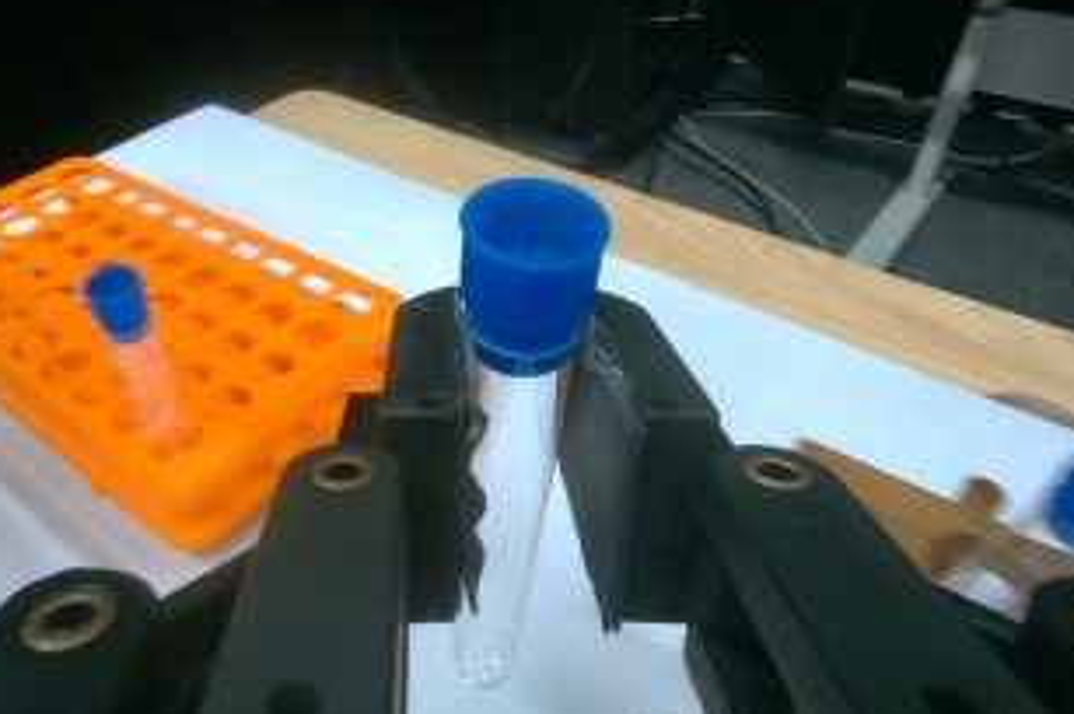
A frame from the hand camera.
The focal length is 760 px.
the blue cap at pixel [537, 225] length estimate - 19 millimetres
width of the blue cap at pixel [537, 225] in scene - 13 millimetres
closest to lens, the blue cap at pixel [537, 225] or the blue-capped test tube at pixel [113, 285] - the blue cap
